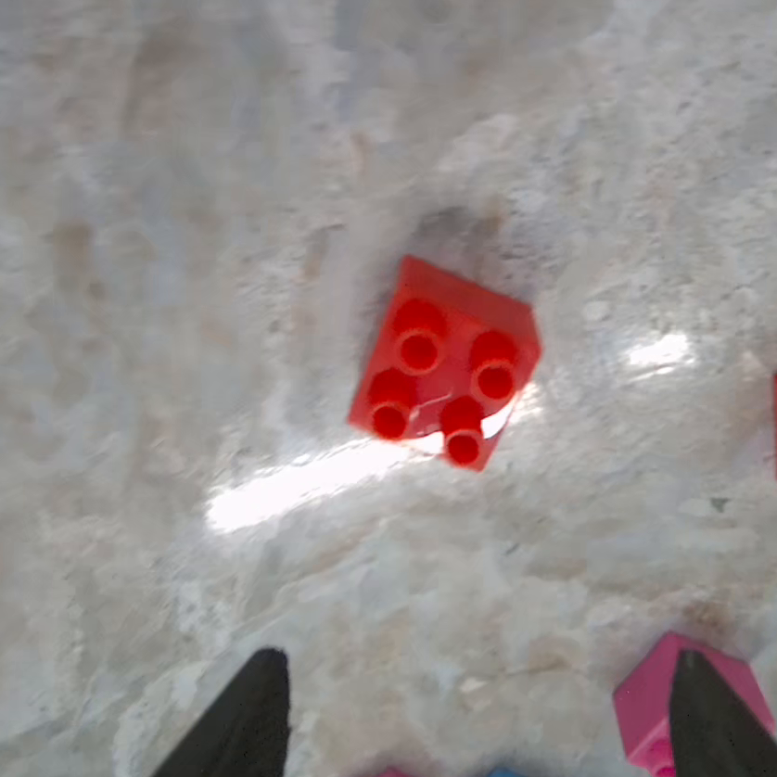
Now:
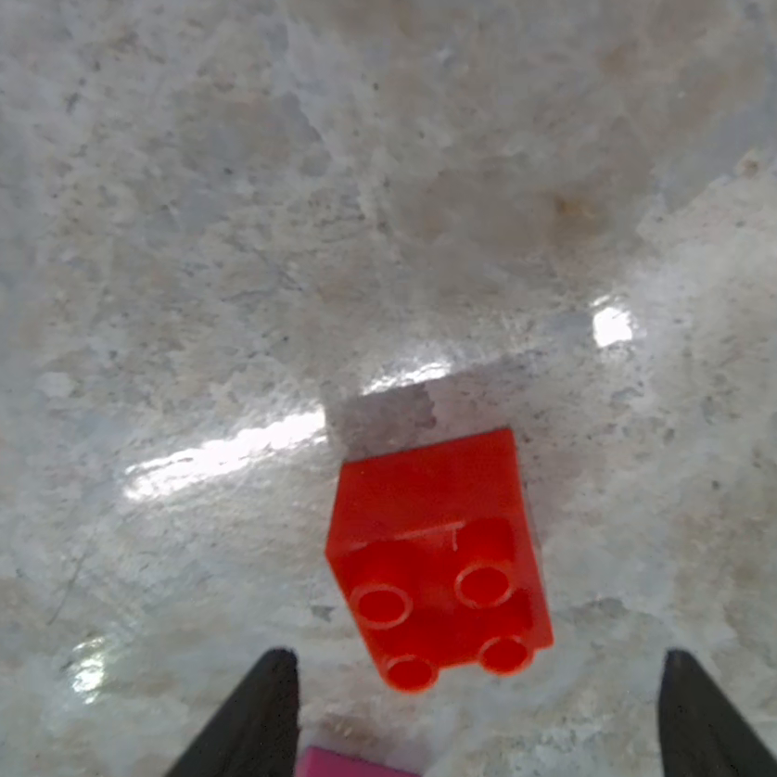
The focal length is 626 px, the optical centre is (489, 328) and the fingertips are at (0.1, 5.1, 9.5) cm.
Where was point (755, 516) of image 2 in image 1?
out of view
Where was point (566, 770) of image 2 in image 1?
out of view
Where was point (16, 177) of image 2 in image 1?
[628, 158]
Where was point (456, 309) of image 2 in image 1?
out of view
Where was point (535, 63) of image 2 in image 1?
out of view
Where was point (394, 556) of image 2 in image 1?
out of view
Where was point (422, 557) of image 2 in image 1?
out of view
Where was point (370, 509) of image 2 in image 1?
out of view
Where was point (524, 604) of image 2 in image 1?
out of view
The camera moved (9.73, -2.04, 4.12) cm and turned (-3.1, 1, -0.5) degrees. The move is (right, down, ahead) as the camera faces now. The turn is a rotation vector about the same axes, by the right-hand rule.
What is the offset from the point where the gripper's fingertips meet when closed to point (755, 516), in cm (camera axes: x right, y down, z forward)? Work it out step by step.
In image 1: out of view, so can't triangulate
Estimated depth ≈ 12.7 cm
Right of the camera ≈ 5.4 cm
Down from the camera ≈ 3.6 cm
From the fingertips = (right, down, depth) - fingertips = (5.4, 3.6, 12.7) - (0.1, 5.1, 9.5) = (5.3, -1.5, 3.2) cm
Between the fingers? no
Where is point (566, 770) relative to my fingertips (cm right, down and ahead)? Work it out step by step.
In image 1: out of view, so can't triangulate
Estimated depth ≈ 16.3 cm
Right of the camera ≈ 2.0 cm
Down from the camera ≈ 10.8 cm
From the fingertips = (right, down, depth) - fingertips = (2.0, 10.8, 16.3) - (0.1, 5.1, 9.5) = (1.9, 5.7, 6.8) cm
Between the fingers? no
